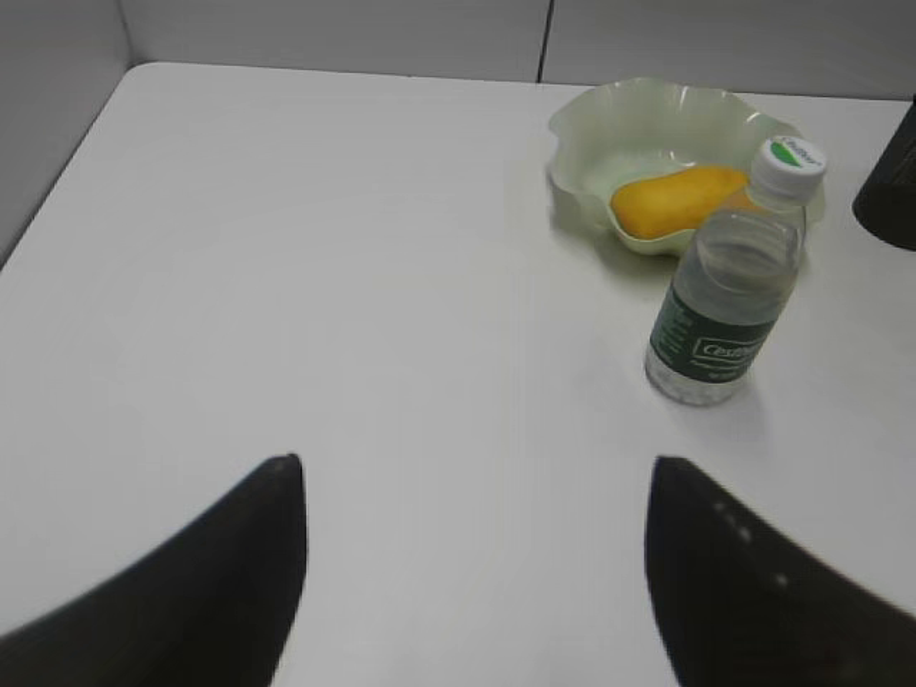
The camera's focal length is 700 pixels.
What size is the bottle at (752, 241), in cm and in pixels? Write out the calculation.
Real size ≈ 16.7 cm
Edges: (674, 399), (803, 140)
Apparent size = √((803 − 674)² + (399 − 140)²) = 289 px
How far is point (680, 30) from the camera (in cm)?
66.9
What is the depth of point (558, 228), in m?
0.548
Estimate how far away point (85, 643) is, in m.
0.068
